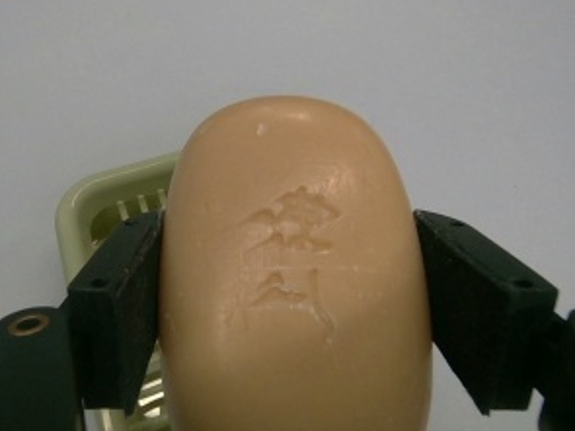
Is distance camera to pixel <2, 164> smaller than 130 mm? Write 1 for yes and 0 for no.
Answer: 0
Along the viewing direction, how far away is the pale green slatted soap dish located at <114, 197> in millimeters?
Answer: 169
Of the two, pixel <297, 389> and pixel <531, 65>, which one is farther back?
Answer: pixel <531, 65>
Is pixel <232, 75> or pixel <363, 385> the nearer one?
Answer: pixel <363, 385>
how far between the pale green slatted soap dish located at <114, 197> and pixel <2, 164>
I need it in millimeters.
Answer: 77
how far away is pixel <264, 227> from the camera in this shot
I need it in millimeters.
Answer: 81
